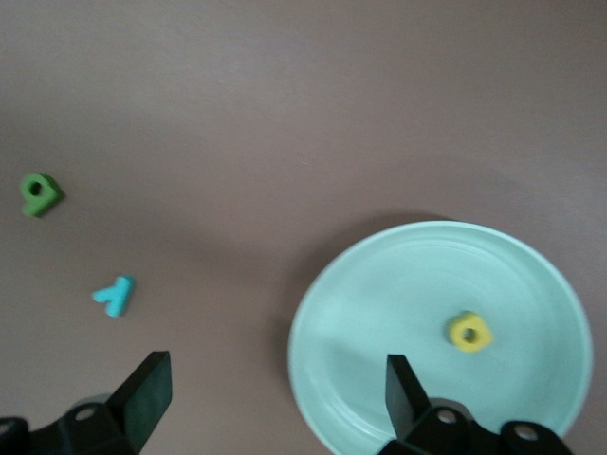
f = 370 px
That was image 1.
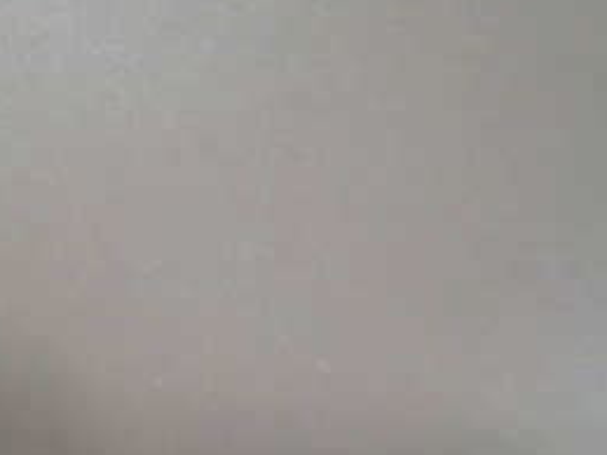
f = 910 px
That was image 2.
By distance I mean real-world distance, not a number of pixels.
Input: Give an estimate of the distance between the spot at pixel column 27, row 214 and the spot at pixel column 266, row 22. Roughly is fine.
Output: about 7 centimeters
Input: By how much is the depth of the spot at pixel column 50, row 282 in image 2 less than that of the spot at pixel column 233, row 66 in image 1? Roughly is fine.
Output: 4 centimeters
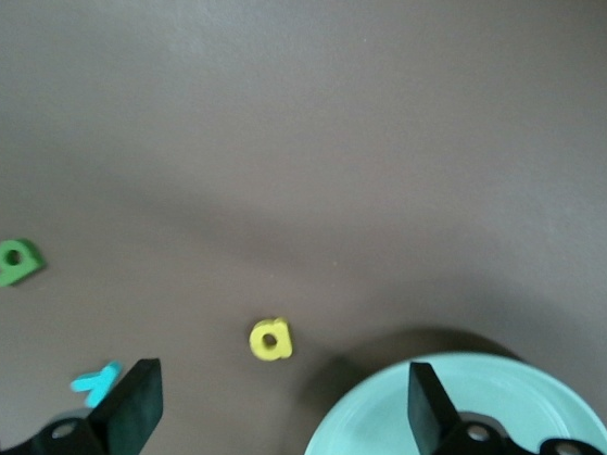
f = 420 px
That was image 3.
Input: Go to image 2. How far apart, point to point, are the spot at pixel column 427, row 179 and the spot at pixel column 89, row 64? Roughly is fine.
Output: about 9 centimeters
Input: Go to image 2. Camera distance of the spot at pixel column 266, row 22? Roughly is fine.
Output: about 22 centimeters
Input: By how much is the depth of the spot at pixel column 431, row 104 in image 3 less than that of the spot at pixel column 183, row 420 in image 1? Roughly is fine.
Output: 6 centimeters
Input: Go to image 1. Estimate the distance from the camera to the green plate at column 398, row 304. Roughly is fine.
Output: about 26 centimeters
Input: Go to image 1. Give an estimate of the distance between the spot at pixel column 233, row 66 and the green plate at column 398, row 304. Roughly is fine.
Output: about 21 centimeters
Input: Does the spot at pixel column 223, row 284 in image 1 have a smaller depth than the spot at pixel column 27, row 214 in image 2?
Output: no
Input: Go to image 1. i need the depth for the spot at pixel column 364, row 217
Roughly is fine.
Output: about 26 centimeters
